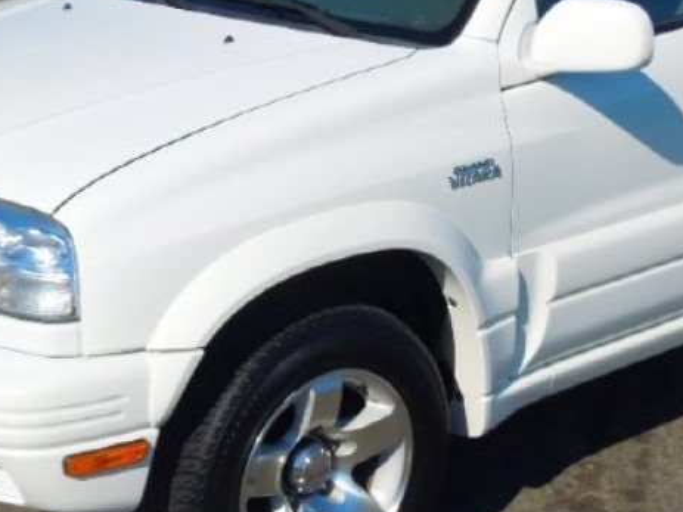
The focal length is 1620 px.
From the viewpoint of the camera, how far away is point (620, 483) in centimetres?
458

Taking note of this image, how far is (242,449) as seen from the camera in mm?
3484

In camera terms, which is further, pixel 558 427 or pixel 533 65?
pixel 558 427

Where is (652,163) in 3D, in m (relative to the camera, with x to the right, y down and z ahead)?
(0.81, -0.24, 4.22)

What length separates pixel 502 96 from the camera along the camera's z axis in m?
3.88

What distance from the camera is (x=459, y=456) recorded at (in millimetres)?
4743

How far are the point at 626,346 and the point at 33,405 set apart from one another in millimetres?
1762

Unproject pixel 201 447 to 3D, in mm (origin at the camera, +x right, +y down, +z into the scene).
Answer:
(-296, 405, 3426)

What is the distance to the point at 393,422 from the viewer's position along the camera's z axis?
381cm

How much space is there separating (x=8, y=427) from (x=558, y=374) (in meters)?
1.53

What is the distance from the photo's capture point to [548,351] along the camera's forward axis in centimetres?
408

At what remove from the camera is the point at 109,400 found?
3265 mm

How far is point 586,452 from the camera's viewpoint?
4.80m

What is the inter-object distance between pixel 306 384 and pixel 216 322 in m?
0.35

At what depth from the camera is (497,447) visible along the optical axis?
481cm

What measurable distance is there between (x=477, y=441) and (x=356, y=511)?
110cm

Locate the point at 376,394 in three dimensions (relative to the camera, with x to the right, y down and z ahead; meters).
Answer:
(0.08, 0.32, 3.77)

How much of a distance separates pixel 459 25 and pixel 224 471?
125 cm

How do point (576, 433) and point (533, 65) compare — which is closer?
point (533, 65)

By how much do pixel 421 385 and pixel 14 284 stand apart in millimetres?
1024
